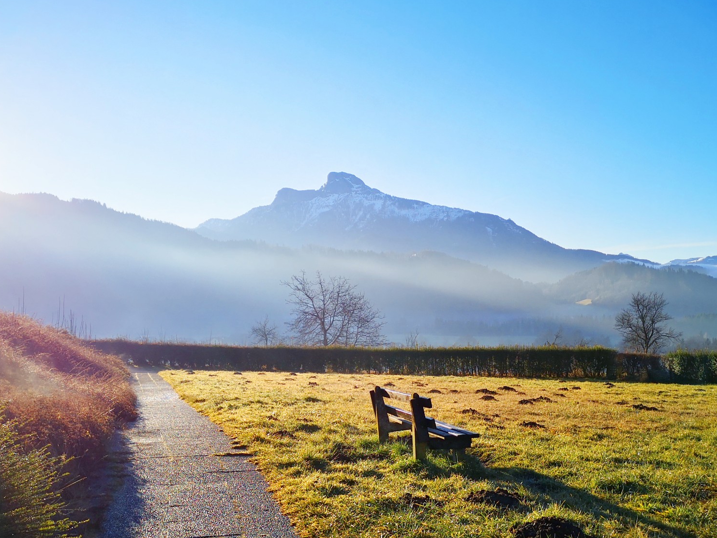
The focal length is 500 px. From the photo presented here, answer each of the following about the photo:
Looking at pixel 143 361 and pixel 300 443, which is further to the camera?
pixel 143 361

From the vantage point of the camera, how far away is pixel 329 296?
4929cm

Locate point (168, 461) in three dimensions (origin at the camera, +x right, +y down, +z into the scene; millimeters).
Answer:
(-2989, 3051, 7768)

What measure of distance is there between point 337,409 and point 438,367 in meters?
20.5

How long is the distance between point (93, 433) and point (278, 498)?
383 cm

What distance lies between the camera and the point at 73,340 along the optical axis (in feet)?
70.3

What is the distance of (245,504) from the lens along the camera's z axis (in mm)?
5796

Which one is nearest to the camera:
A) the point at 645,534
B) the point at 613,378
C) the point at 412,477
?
the point at 645,534

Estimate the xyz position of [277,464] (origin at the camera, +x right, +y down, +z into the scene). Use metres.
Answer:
(-1.18, 2.87, 7.22)

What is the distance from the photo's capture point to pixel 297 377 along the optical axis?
78.0ft

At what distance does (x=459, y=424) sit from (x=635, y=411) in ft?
19.2

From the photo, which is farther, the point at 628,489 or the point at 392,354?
the point at 392,354

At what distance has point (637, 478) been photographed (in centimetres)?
653

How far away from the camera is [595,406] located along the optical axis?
45.5 feet

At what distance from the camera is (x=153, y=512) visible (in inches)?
220

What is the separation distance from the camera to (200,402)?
14.0 meters

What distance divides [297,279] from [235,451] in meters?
42.8

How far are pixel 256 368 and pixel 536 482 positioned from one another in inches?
1136

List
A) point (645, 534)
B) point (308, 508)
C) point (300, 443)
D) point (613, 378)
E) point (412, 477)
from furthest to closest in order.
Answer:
point (613, 378) → point (300, 443) → point (412, 477) → point (308, 508) → point (645, 534)

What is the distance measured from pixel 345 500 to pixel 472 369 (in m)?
26.8

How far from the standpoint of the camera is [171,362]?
35.4 metres

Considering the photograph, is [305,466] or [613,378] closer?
[305,466]

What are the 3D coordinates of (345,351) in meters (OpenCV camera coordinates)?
(-0.84, 5.51, 32.78)
